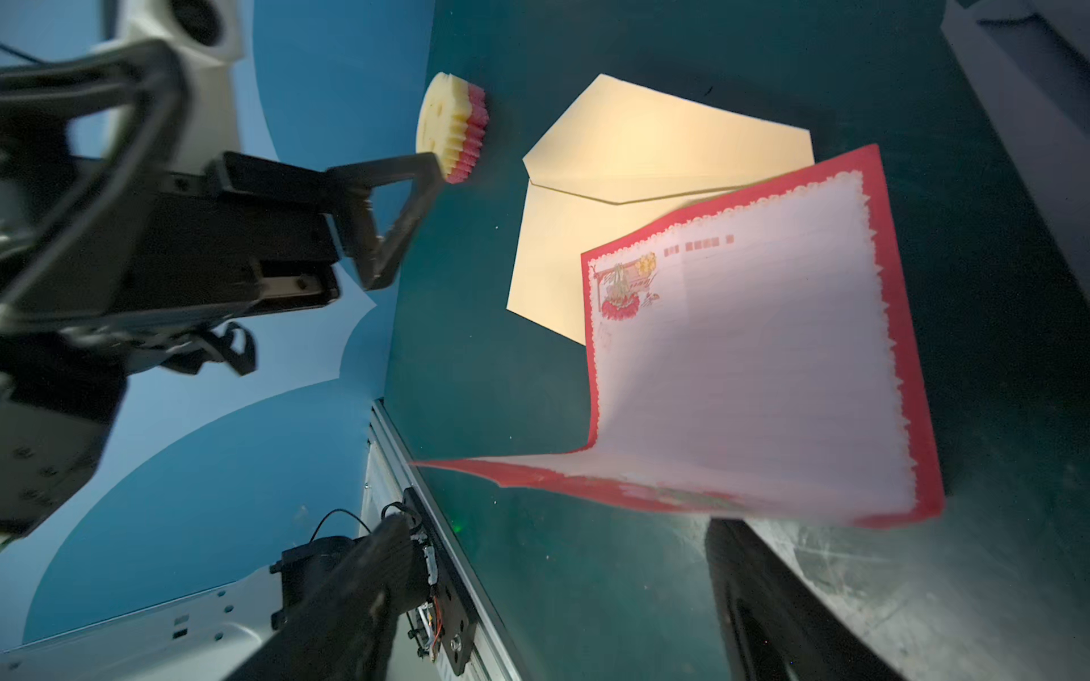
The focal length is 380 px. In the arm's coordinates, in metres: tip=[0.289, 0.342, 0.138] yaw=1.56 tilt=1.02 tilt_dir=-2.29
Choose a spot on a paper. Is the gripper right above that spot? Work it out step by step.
Paper: at (758, 400)
Where the gripper would land: (764, 464)
Error right in the image ≈ 0.000 m
Error up in the image ≈ 0.026 m
Image right, in the arm's axes = (cos(yaw), sin(yaw)) = (cos(1.56), sin(1.56)) = (0.011, 1.000)
Image up, in the arm's axes = (-sin(yaw), cos(yaw)) = (-1.000, 0.011)
Move = error right × image right + error up × image up = 0.000 × (0.011, 1.000) + 0.026 × (-1.000, 0.011) = (-0.026, 0.000) m
New position = tip + move = (0.289, 0.342) + (-0.026, 0.000) = (0.263, 0.342) m
Length of the move = √((-0.026)² + 0.000²) = 0.026 m
Lined up (within 0.02 m)? 0.026 ≥ 0.02, so no
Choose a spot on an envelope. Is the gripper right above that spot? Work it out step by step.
Envelope: at (641, 152)
Where the gripper would land: (764, 464)
Error right in the image ≈ -0.058 m
Error up in the image ≈ 0.163 m
Image right, in the arm's axes = (cos(yaw), sin(yaw)) = (cos(1.56), sin(1.56)) = (0.011, 1.000)
Image up, in the arm's axes = (-sin(yaw), cos(yaw)) = (-1.000, 0.011)
Move = error right × image right + error up × image up = -0.058 × (0.011, 1.000) + 0.163 × (-1.000, 0.011) = (-0.164, -0.056) m
New position = tip + move = (0.289, 0.342) + (-0.164, -0.056) = (0.125, 0.286) m
Length of the move = √((-0.164)² + (-0.056)²) = 0.173 m
Lined up (within 0.02 m)? 0.173 ≥ 0.02, so no
